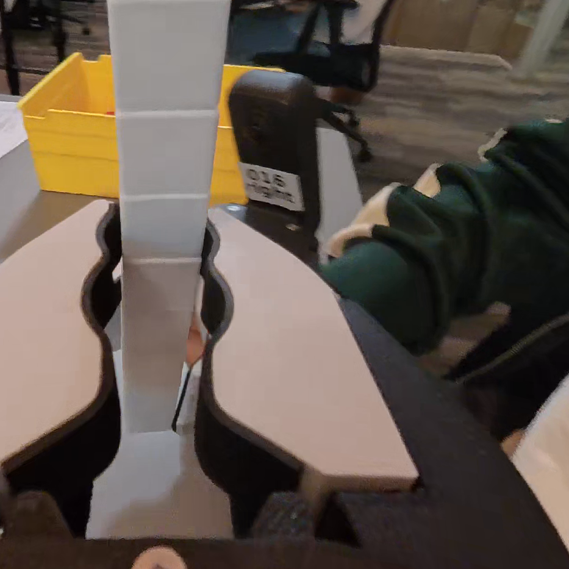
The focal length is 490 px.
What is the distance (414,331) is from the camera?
411 millimetres

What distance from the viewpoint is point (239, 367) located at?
81 mm

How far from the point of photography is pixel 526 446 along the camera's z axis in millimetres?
381

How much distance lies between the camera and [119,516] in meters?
0.273

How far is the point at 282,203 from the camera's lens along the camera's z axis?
11.50 inches

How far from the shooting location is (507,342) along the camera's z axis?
1.639ft

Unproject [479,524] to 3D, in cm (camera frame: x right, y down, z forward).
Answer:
(2.1, 2.8, 6.8)

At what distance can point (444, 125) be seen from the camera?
116.75 inches

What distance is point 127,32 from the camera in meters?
0.076

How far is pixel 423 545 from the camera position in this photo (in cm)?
6.4
